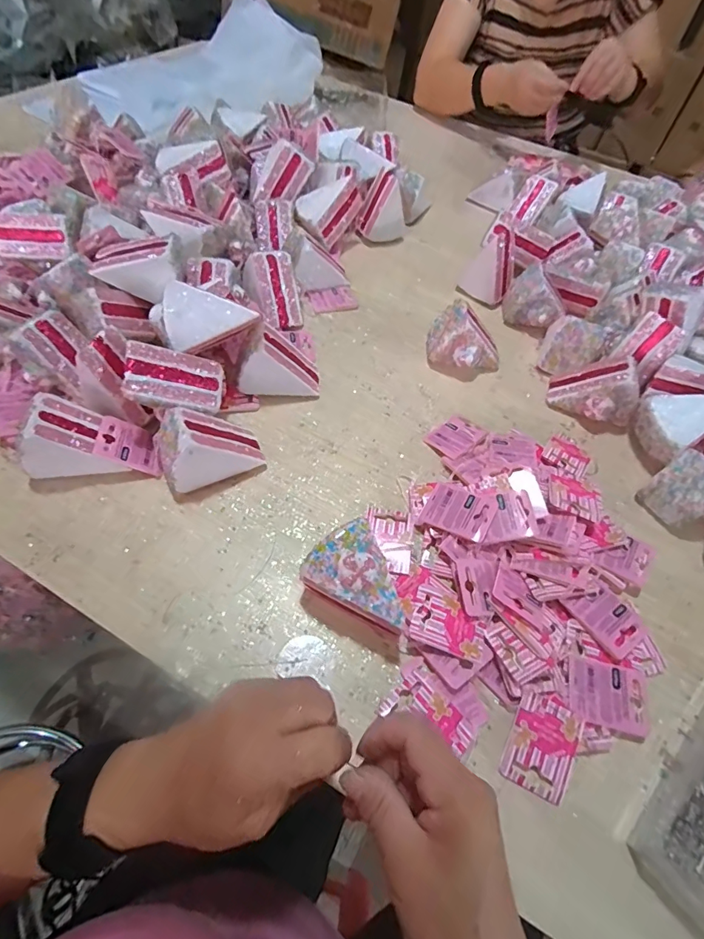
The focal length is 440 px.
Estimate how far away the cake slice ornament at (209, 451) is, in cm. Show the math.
Endpoints: (158, 456), (264, 456)
Actual size: about 9.8 cm
Size in the image = 264 - 158 = 106 px
Depth = focal length * actual size / size in the image = 440 * 9.8 / 106 = 40.7 cm
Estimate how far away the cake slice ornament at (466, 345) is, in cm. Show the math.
Endpoints: (462, 299), (462, 380)
Actual size: about 9.6 cm
Size in the image = 380 - 299 = 81 px
Depth = focal length * actual size / size in the image = 440 * 9.6 / 81 = 52.1 cm
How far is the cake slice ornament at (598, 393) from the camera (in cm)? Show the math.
Endpoints: (545, 394), (640, 394)
Actual size: about 10.6 cm
Size in the image = 640 - 545 = 95 px
Depth = focal length * actual size / size in the image = 440 * 10.6 / 95 = 49.1 cm
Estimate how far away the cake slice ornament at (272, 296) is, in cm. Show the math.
Endpoints: (261, 251), (282, 331)
Actual size: about 10.1 cm
Size in the image = sqrt((282 - 261)^2 + (331 - 251)^2) = 83 px
Depth = focal length * actual size / size in the image = 440 * 10.1 / 83 = 53.5 cm
